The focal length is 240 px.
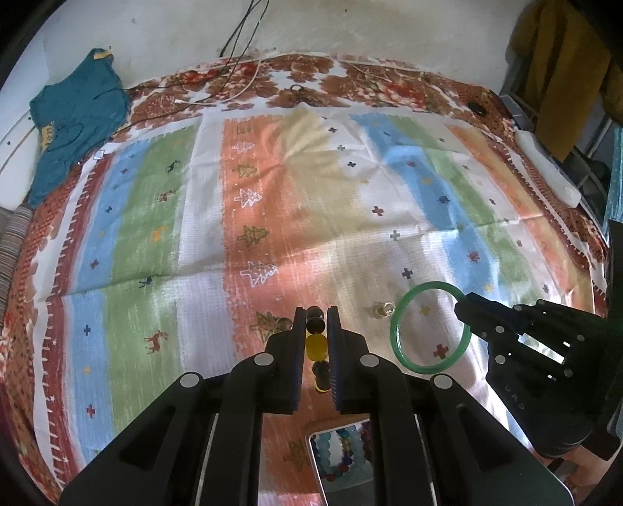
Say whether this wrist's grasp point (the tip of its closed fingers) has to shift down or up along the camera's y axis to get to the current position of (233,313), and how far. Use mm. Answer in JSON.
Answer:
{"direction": "down", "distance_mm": 30}

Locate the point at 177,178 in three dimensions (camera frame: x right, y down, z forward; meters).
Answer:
(-0.243, -0.137, 0.354)

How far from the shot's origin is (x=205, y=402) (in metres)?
0.059

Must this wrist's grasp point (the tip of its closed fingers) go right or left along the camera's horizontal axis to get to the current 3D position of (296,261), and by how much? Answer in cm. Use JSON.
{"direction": "left", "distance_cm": 2.3}

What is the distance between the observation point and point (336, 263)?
30.6 centimetres

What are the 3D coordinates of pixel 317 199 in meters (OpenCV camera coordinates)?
(0.002, -0.087, 0.357)

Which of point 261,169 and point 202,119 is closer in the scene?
point 261,169

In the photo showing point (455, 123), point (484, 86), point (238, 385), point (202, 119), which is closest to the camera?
point (238, 385)

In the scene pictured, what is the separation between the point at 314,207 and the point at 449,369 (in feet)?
0.952

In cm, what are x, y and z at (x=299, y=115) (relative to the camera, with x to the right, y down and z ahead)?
(-3.8, -32.9, 48.5)

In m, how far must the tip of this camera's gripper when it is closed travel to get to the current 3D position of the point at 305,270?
0.163

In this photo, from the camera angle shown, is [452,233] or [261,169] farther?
[261,169]

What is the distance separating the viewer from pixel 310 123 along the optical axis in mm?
463

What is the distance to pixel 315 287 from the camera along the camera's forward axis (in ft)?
0.953

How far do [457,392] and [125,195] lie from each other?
1.652ft

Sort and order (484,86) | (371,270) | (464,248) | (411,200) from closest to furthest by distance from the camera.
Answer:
(371,270) < (464,248) < (411,200) < (484,86)

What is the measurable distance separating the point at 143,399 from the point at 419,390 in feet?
0.930

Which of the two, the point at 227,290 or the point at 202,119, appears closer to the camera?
the point at 227,290

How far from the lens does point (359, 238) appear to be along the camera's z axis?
0.316m

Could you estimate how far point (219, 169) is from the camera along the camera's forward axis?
37.2 cm

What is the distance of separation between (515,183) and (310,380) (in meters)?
0.766

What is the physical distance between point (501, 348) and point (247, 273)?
0.842 feet

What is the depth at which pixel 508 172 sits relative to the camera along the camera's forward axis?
1.771 feet

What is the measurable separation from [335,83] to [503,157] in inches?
24.38

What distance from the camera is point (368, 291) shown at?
29.3cm

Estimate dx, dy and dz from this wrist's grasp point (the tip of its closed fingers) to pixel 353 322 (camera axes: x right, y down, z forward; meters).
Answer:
(0.044, 0.042, 0.141)

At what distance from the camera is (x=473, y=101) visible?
2.293 feet
